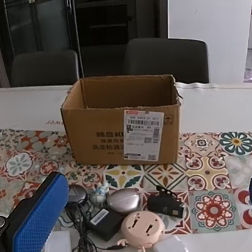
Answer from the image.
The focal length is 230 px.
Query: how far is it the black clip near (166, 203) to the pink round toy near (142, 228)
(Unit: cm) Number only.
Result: 7.0
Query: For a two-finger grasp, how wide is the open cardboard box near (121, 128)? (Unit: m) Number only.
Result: 0.237
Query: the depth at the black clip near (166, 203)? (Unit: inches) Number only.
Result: 15.6
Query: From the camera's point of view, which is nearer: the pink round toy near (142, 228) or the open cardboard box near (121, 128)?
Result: pink round toy
